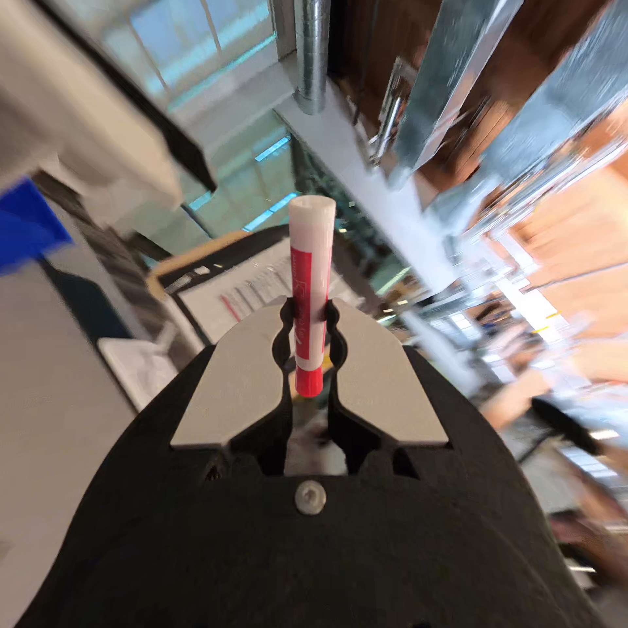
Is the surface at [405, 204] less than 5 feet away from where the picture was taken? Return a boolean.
false
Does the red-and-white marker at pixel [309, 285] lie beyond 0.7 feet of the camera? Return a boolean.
false
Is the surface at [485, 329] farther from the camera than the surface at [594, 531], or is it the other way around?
the surface at [594, 531]
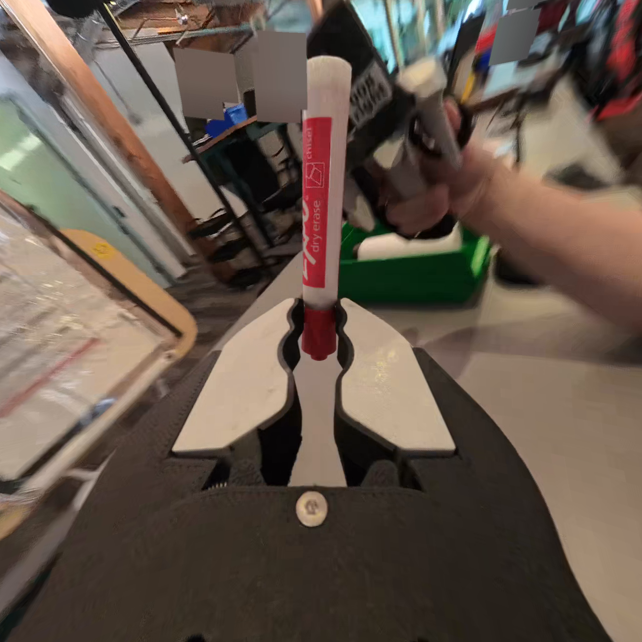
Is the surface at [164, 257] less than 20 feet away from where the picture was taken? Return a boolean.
true
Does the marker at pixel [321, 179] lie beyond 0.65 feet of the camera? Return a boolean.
false
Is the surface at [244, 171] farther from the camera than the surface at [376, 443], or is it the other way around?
the surface at [244, 171]
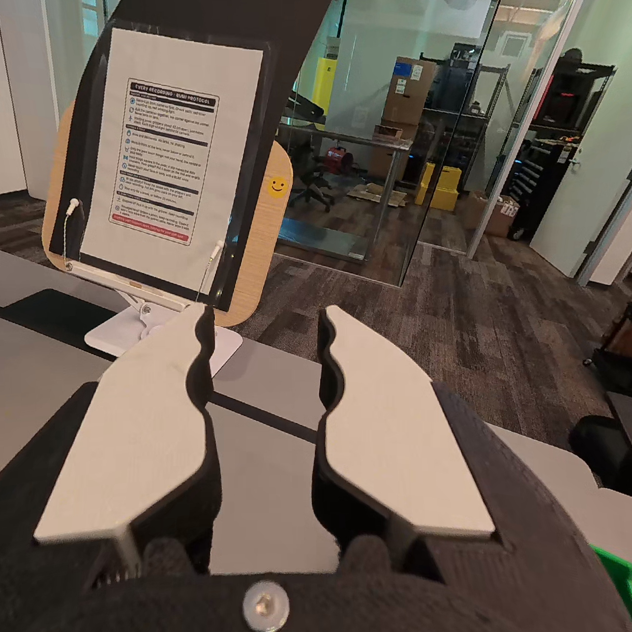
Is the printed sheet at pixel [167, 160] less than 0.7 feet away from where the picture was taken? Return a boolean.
false
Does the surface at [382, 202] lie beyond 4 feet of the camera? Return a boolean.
true
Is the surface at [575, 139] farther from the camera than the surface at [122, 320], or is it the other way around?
the surface at [575, 139]
